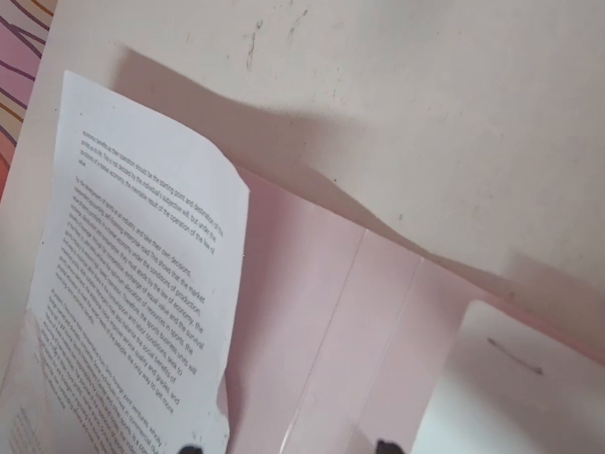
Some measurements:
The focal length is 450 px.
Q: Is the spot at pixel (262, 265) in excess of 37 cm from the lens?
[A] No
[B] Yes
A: [A] No
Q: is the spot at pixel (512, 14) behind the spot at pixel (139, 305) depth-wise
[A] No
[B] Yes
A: [A] No
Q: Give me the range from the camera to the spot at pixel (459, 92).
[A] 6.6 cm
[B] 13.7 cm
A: [B] 13.7 cm
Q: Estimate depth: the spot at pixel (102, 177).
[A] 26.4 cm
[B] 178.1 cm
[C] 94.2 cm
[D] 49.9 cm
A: [A] 26.4 cm
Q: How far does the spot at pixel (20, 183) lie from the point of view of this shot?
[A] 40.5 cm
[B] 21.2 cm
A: [A] 40.5 cm
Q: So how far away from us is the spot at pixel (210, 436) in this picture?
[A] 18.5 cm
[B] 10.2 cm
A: [A] 18.5 cm
